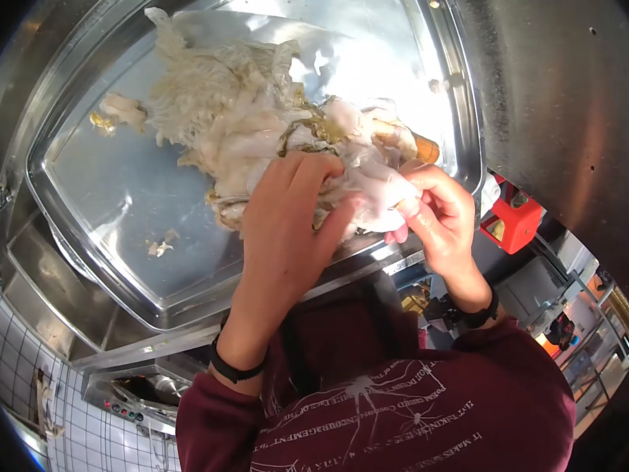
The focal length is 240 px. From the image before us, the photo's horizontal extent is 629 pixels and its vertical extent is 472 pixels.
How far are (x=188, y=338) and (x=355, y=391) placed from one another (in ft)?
1.183

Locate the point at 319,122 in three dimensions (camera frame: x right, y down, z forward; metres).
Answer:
(0.004, -0.106, 0.211)

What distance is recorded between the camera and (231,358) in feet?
0.703

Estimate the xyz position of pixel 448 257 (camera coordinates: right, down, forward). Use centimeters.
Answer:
(11.3, 1.9, 18.2)

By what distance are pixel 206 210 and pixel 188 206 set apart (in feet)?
0.078

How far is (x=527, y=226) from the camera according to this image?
1.033 metres

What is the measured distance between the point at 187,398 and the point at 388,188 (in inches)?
12.06

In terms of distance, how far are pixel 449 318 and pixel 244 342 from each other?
27.0 cm

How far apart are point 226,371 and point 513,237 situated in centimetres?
152.7

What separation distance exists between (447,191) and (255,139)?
18.0 centimetres

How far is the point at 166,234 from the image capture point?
27.8 cm

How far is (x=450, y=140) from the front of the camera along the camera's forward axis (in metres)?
0.268

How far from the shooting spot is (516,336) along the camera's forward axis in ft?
0.683

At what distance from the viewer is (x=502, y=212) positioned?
1097 mm

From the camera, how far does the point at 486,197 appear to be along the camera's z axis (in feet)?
3.006

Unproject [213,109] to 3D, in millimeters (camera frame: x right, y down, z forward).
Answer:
(-98, -120, 195)

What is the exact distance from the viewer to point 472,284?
0.222 meters

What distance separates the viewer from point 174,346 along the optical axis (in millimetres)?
442
